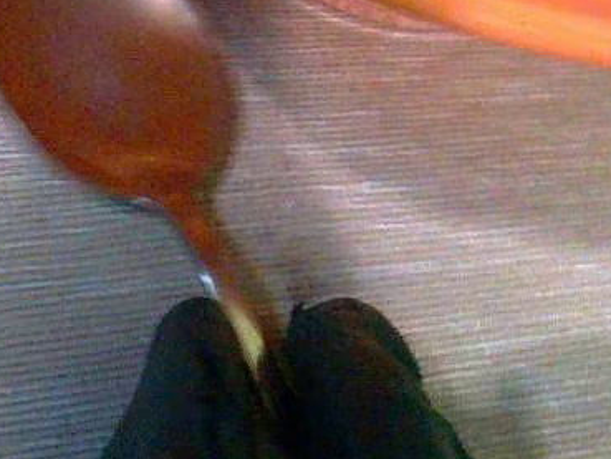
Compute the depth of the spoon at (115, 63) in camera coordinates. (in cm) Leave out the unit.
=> 10.7
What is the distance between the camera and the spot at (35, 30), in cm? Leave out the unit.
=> 10.7
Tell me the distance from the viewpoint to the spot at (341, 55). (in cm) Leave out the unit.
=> 11.9
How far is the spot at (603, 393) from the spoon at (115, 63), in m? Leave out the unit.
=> 0.092
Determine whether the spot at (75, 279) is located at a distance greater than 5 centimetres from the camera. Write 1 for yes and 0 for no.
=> 1
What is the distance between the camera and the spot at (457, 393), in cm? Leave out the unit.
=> 10.3
